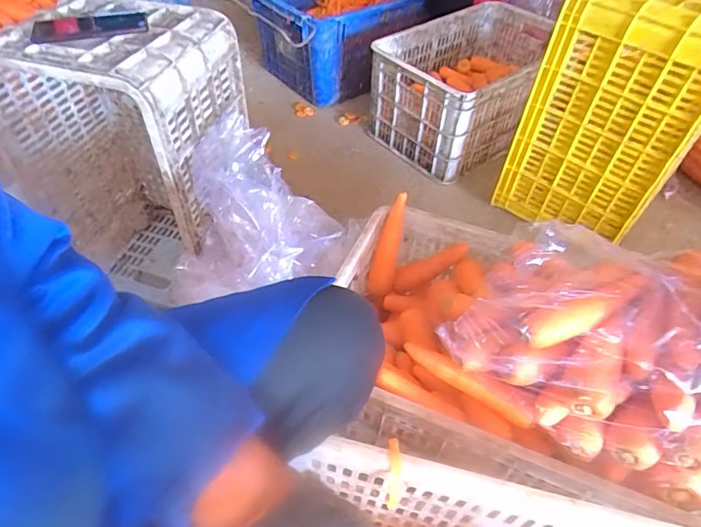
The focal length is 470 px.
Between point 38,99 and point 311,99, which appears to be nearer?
point 38,99

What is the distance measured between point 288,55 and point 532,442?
4.372ft

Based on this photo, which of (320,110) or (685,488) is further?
(320,110)

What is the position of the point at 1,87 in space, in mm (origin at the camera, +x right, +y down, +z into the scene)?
(-587, -294, 775)

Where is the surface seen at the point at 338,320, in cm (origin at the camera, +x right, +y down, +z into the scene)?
(-1.2, 5.4, 44.8)

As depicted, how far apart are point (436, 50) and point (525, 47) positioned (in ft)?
0.877

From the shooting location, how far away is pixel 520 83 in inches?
47.95

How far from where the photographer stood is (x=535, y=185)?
1130 mm

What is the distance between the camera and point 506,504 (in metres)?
0.483

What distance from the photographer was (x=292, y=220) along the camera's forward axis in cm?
84.2

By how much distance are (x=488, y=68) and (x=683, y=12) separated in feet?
2.346

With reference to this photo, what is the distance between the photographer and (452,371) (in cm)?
59.9

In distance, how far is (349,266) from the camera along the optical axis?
2.448 feet

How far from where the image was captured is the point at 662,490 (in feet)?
1.708

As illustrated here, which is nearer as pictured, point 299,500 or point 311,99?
point 299,500

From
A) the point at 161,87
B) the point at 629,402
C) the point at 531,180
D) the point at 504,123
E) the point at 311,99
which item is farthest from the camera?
the point at 311,99

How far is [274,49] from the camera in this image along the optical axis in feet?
5.099

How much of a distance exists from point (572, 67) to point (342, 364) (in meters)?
0.816

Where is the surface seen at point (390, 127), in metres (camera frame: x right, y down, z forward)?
(0.110, -0.384, 1.360)

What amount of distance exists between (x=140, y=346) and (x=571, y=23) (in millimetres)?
929

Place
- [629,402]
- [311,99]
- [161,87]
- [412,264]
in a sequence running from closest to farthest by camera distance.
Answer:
[629,402], [161,87], [412,264], [311,99]

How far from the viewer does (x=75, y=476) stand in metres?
0.244

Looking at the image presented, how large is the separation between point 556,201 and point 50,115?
107.6 cm
